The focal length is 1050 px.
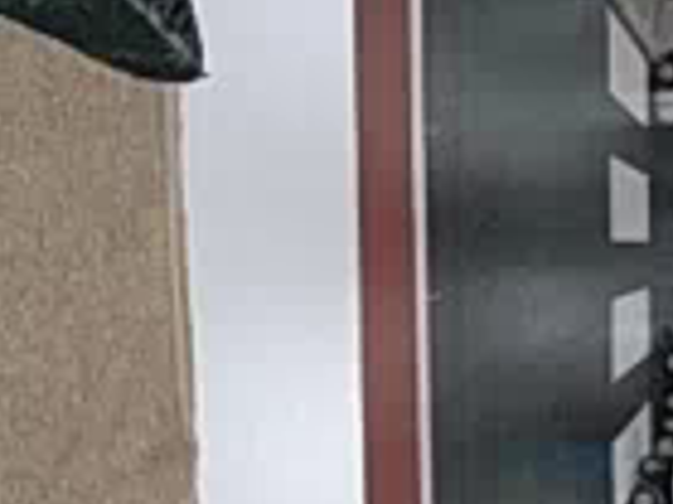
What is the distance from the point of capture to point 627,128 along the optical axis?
7425 millimetres

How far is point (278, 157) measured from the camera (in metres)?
0.605

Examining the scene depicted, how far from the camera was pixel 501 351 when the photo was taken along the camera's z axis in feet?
13.873

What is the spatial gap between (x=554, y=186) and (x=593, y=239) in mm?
1103

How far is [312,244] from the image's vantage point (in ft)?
2.110

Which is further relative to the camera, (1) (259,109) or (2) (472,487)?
(2) (472,487)

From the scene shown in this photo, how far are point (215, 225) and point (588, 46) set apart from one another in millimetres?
5799

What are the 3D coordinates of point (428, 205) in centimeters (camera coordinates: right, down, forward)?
(30.6, -15.1, 349.1)

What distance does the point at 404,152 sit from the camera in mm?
3254

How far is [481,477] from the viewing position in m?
3.971

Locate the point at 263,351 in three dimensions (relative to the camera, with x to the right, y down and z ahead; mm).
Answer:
(-36, 53, 588)

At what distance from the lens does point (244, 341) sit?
567mm

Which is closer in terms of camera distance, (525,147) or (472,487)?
(472,487)

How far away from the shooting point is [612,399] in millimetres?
6616

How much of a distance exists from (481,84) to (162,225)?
12.064 ft

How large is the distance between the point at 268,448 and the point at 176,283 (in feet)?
0.450

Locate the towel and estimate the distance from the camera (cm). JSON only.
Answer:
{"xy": [16, 302], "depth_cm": 39.7}

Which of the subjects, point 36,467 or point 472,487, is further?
point 472,487
